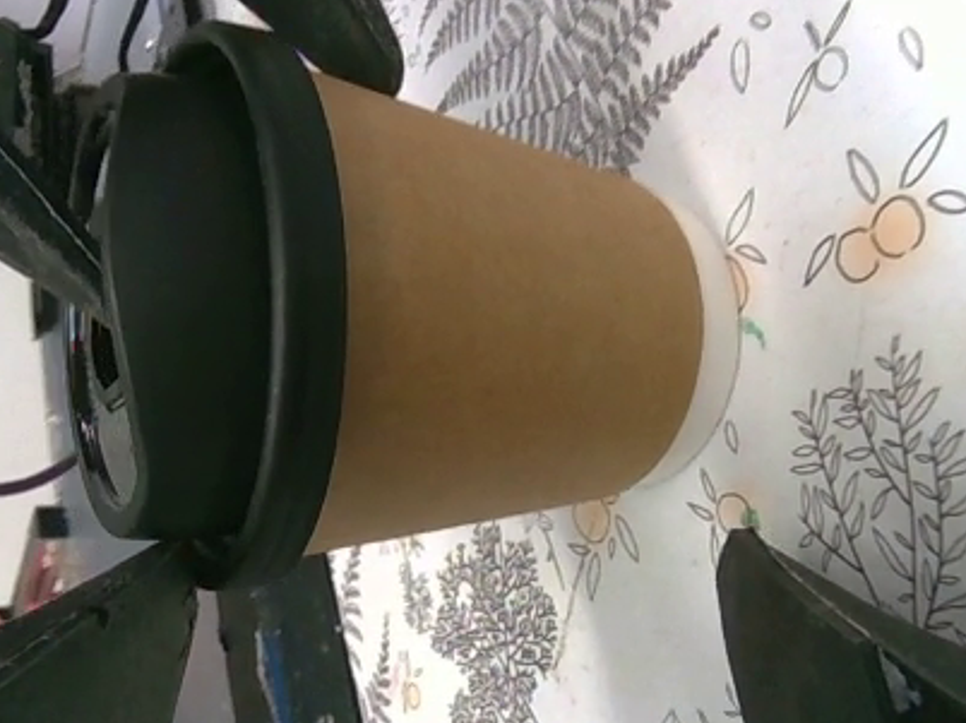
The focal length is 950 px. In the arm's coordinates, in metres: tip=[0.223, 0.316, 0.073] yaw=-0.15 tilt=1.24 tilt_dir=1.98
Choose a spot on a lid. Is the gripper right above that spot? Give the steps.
Lid: at (207, 392)
Spot straight below the gripper: (458, 559)
Offset right in the image ≈ 0.010 m (measured in the arm's xy plane; from this camera angle, the point appears left of the landing spot)
Offset up in the image ≈ 0.023 m
Image right, in the arm's axes = (cos(yaw), sin(yaw)) = (cos(-0.15), sin(-0.15)) = (0.989, -0.149)
Image up, in the arm's axes = (-sin(yaw), cos(yaw)) = (0.149, 0.989)
Move = offset right × image right + offset up × image up = 0.010 × (0.989, -0.149) + 0.023 × (0.149, 0.989) = (0.013, 0.021) m
New position = tip + move = (0.223, 0.316) + (0.013, 0.021) = (0.236, 0.337) m
Distance to move = √(0.013² + 0.021²) = 0.025 m
Lined up (within 0.02 m)? 0.025 ≥ 0.02, so no
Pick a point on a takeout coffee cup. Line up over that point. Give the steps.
Takeout coffee cup: at (400, 320)
Spot straight below the gripper: (458, 559)
Offset right in the image ≈ 0.018 m (measured in the arm's xy plane; from this camera angle, the point appears left of the landing spot)
Offset up in the image ≈ 0.033 m
Image right, in the arm's axes = (cos(yaw), sin(yaw)) = (cos(-0.15), sin(-0.15)) = (0.989, -0.149)
Image up, in the arm's axes = (-sin(yaw), cos(yaw)) = (0.149, 0.989)
Move = offset right × image right + offset up × image up = 0.018 × (0.989, -0.149) + 0.033 × (0.149, 0.989) = (0.023, 0.030) m
New position = tip + move = (0.223, 0.316) + (0.023, 0.030) = (0.246, 0.346) m
Distance to move = √(0.023² + 0.030²) = 0.038 m
Lined up to begin with (within 0.02 m)? 0.038 ≥ 0.02, so no
